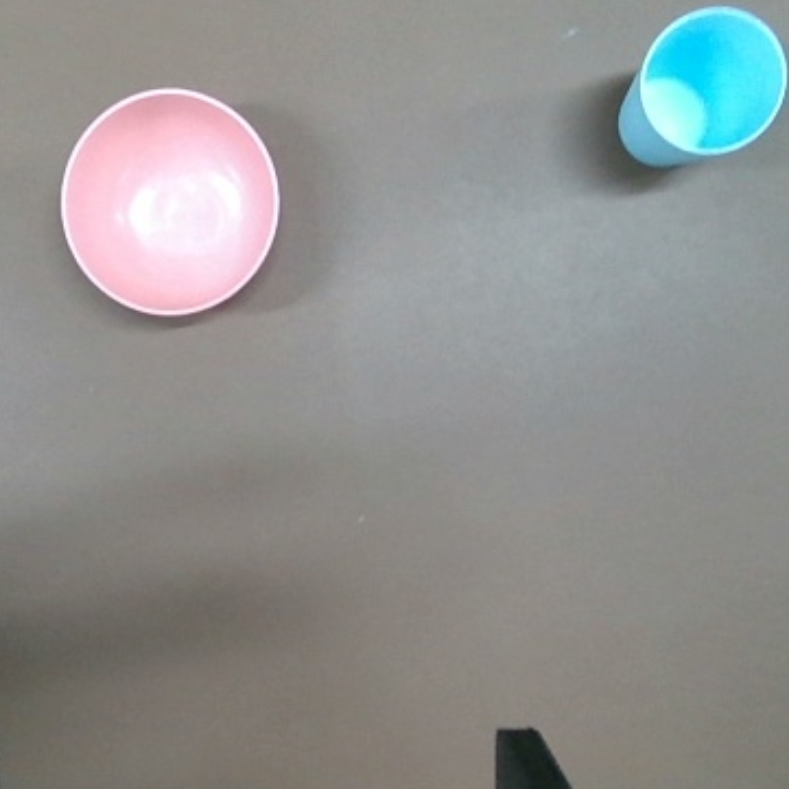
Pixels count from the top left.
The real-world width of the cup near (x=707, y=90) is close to 8.3 cm.
